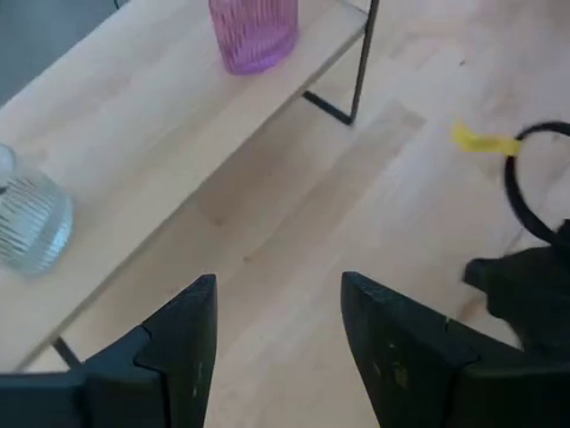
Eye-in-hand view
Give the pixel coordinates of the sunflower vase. no sunflower vase in view
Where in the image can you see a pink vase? (253, 30)
